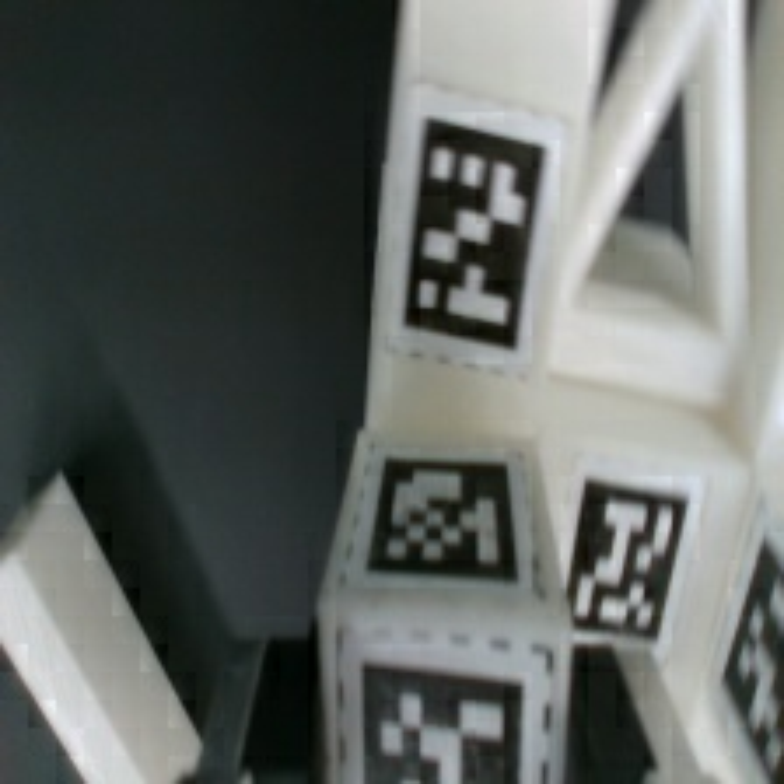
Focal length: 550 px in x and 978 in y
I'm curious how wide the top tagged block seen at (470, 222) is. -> 36 millimeters.
